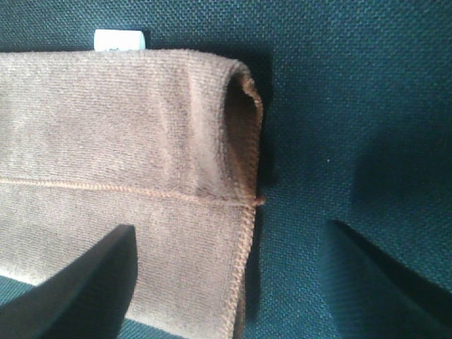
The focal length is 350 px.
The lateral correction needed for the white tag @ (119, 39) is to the left.
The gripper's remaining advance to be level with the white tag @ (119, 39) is 7 centimetres.
